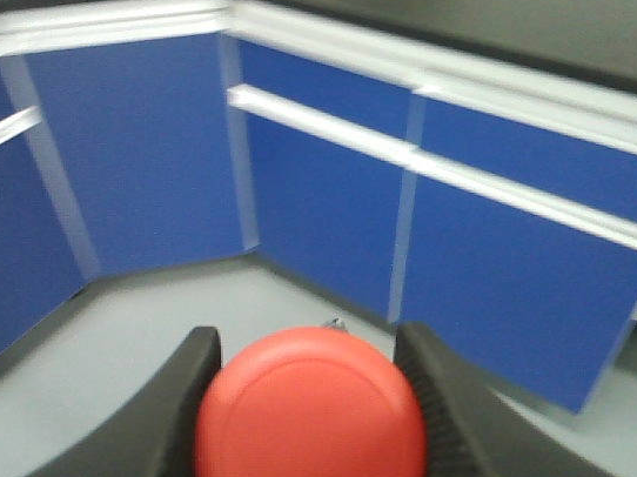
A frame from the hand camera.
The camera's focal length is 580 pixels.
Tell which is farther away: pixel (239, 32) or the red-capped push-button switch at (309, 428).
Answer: pixel (239, 32)
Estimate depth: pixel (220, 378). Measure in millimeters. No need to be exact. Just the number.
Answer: 98
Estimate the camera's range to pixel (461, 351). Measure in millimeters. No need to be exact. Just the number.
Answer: 1197
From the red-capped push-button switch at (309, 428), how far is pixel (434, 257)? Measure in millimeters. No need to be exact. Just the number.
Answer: 1004
